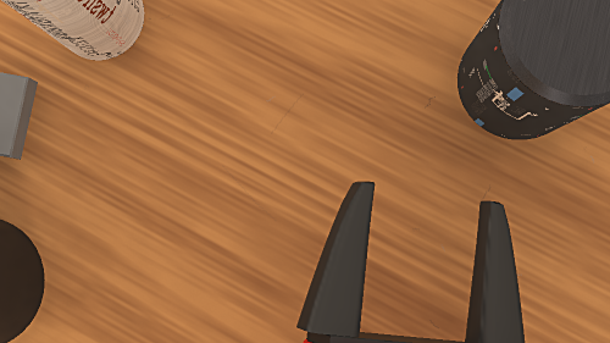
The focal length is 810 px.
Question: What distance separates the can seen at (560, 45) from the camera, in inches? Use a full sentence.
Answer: The range from the camera to the can seen at (560, 45) is 13.4 in.

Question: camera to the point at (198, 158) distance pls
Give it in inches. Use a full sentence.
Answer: The point at (198, 158) appears at a camera distance of 18.3 in.

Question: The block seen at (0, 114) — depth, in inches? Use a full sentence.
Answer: The distance between the lens and the block seen at (0, 114) is 17.8 in.

